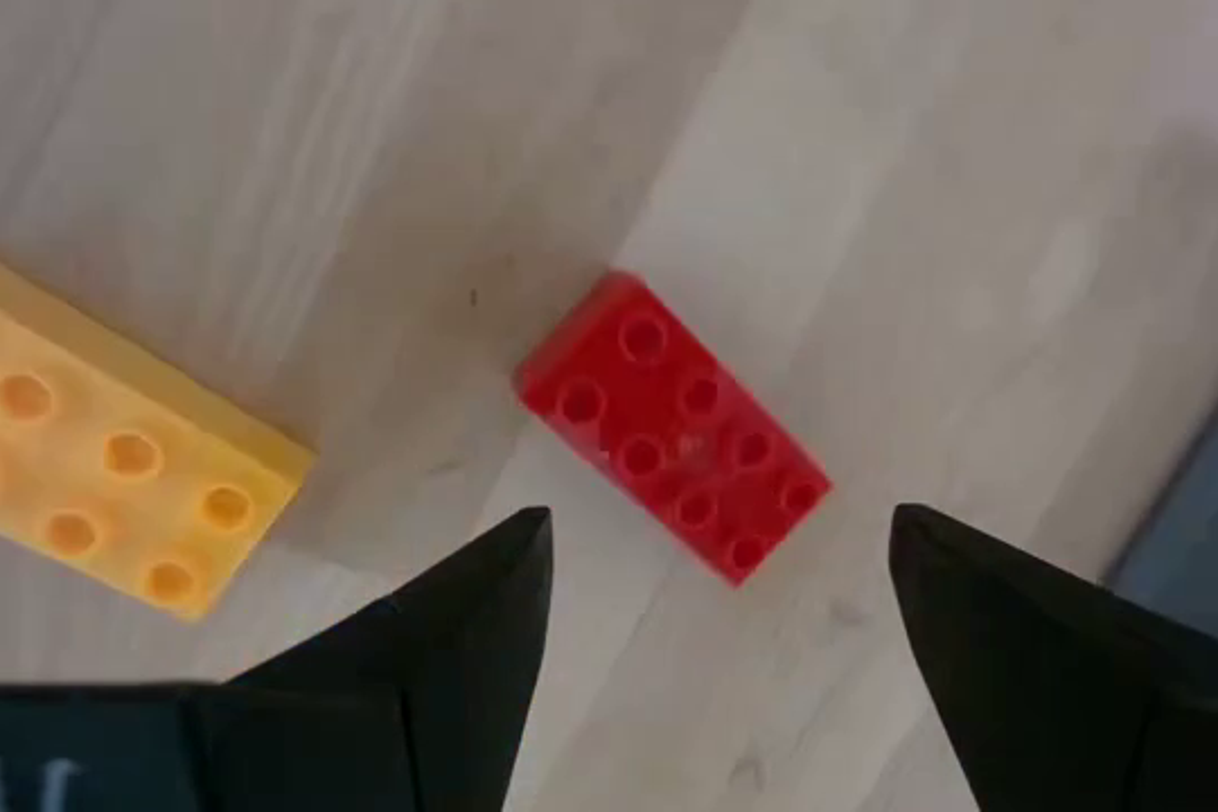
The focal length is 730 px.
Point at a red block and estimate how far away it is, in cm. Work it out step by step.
Location: (673, 425)
Opposite edges: (621, 486), (727, 372)
Apparent size = sqrt((727 - 621)^2 + (486 - 372)^2) = 156 px
Real size ≈ 3.0 cm
Depth = focal length * real size / apparent size = 730 * 3.0 / 156 = 14.0 cm
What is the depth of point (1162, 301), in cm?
19.4
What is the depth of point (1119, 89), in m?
0.17
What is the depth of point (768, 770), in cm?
19.8
